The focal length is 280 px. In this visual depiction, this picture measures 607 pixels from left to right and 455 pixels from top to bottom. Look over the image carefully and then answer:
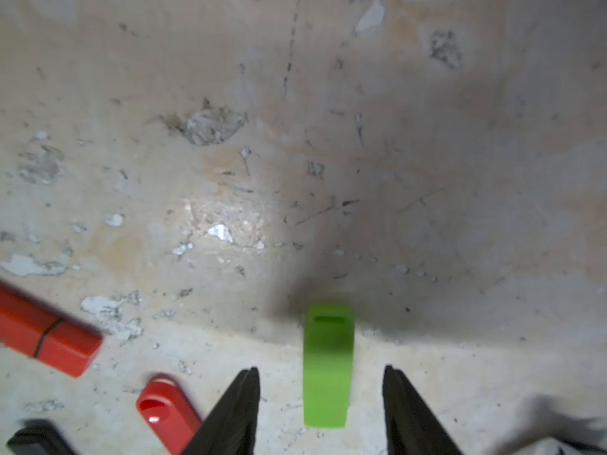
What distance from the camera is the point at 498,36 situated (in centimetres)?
6.9

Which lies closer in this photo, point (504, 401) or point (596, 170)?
point (596, 170)

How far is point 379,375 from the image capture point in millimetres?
117

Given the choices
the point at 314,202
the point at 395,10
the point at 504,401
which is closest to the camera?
the point at 395,10

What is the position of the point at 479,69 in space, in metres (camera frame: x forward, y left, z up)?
(0.072, -0.046, 0.039)

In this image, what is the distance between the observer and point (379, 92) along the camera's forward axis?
0.07m

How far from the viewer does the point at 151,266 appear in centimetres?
10.0

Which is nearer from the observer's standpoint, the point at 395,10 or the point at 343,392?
the point at 395,10

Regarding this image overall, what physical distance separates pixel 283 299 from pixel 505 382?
100 mm

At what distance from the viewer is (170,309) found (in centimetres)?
10.7

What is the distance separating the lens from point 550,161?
0.08 meters

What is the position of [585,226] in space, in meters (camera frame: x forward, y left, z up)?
(0.087, -0.091, 0.000)

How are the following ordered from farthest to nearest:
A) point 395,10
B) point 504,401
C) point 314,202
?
point 504,401 > point 314,202 > point 395,10

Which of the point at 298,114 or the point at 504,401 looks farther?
the point at 504,401

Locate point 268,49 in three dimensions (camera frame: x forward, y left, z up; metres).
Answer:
(0.073, 0.009, 0.043)

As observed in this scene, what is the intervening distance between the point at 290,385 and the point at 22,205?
116 mm

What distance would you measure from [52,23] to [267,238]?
0.252 feet

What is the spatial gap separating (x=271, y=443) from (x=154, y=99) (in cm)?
14.9

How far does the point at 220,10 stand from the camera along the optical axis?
0.229 ft

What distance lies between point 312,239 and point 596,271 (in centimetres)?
9.8

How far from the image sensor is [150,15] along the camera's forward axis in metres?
0.07

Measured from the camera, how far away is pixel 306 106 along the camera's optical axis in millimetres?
77

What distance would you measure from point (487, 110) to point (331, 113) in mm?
43
